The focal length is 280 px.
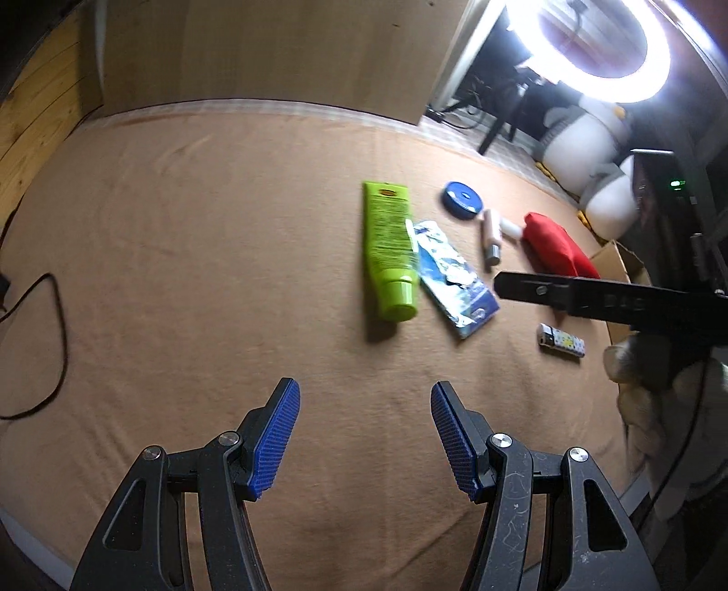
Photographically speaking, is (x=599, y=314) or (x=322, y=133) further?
(x=322, y=133)

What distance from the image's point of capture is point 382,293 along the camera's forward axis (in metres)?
0.198

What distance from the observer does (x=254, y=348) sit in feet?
0.575

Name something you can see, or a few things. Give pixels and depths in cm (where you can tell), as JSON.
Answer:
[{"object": "white cap", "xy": [510, 227], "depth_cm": 29.2}, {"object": "lime-green tube", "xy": [389, 248], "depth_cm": 22.2}, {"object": "cardboard box", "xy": [624, 268]}, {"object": "blue printed packet", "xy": [455, 282], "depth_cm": 23.6}, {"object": "small lighter", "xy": [562, 343], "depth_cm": 24.3}, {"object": "cardboard panel", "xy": [273, 55]}]

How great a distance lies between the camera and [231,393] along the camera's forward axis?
0.159 m

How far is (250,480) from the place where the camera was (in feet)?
0.206

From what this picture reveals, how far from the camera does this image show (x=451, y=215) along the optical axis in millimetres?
284

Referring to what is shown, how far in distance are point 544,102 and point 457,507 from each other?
2.295 ft

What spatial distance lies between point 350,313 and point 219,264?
0.352 feet

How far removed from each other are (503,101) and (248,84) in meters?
0.411

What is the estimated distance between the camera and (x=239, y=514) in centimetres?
4.9

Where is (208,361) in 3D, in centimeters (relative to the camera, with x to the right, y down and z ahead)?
(-10.4, 3.4, 16.3)

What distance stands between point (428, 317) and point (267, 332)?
123mm

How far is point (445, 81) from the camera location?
0.364 m

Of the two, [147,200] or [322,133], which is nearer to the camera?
[147,200]

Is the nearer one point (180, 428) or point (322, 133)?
point (180, 428)

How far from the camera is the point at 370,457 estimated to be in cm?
16.6

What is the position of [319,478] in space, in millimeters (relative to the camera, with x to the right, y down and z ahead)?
(-29, 106, 152)
